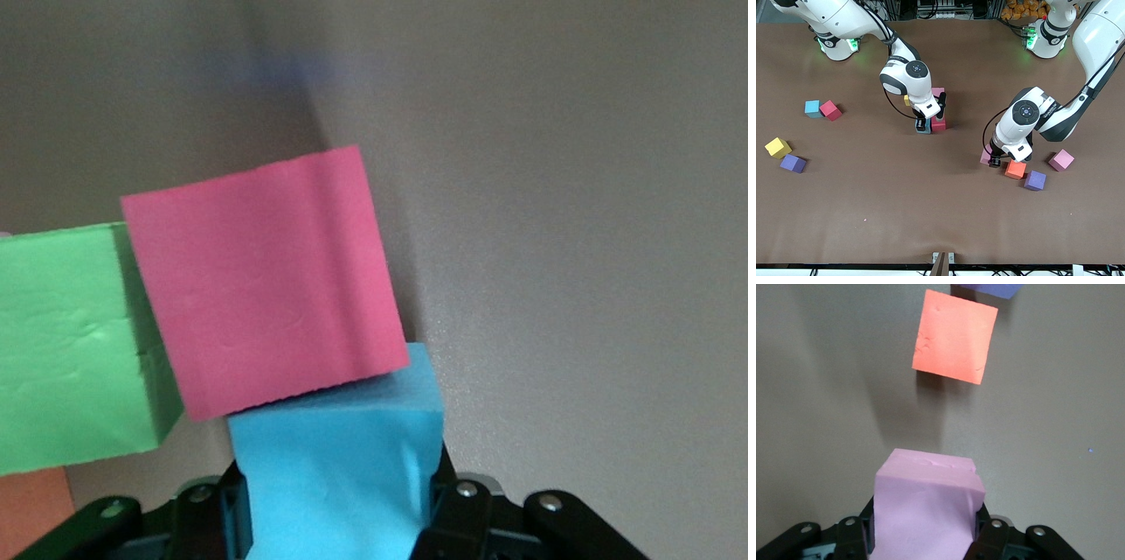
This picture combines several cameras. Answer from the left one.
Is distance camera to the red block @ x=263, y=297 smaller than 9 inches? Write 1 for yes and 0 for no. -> 1
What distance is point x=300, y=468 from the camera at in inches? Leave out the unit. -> 4.7
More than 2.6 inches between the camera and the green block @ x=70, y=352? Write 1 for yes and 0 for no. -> 1
